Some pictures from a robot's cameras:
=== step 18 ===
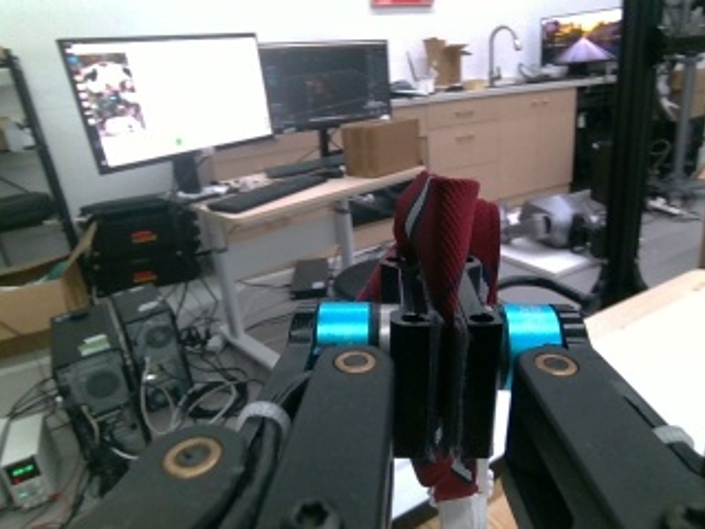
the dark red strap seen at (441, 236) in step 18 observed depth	0.3 feet
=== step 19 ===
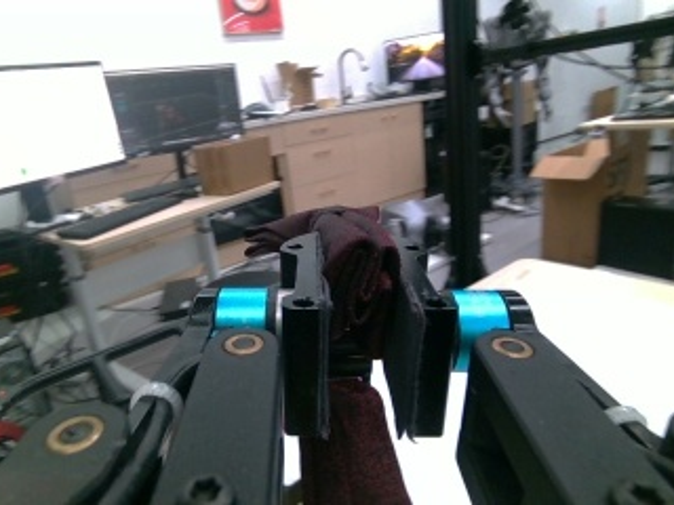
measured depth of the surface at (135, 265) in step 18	8.6 feet
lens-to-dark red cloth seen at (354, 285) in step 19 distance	0.4 feet
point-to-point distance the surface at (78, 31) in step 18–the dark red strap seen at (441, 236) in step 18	9.8 feet
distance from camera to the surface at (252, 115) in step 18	5.6 feet
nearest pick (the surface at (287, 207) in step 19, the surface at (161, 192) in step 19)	The surface at (161, 192) in step 19
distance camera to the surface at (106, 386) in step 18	4.4 feet
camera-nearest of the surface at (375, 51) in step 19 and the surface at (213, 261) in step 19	The surface at (213, 261) in step 19
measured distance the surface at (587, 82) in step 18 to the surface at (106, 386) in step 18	11.5 feet
